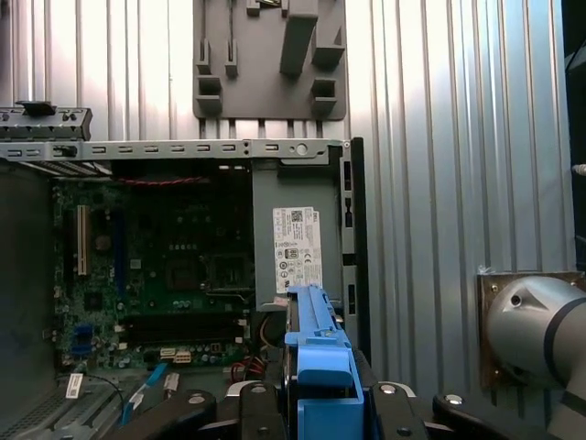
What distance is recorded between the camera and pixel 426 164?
0.515 metres

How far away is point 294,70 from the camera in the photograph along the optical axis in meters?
0.486

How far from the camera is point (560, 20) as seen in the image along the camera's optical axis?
1.784ft

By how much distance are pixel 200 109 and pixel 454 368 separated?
0.502 m

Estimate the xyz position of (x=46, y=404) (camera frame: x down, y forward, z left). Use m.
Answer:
(0.200, 0.400, 0.276)

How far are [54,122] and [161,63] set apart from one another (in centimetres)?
19.4

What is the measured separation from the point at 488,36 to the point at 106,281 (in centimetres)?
63.6

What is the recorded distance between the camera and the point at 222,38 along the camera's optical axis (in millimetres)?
485

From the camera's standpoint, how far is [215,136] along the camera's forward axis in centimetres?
48.9

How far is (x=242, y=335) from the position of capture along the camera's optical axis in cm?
46.1

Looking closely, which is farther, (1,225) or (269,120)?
(269,120)

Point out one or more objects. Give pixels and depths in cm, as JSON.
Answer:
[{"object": "blue carrier", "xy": [318, 353], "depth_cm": 11.9}]

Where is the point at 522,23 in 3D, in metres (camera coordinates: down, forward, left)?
(-0.303, 0.537, -0.344)

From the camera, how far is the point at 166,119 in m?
0.485

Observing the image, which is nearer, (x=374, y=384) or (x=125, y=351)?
(x=374, y=384)

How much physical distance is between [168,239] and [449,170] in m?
0.398

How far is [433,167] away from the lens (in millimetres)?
516

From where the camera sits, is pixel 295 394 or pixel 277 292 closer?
pixel 295 394
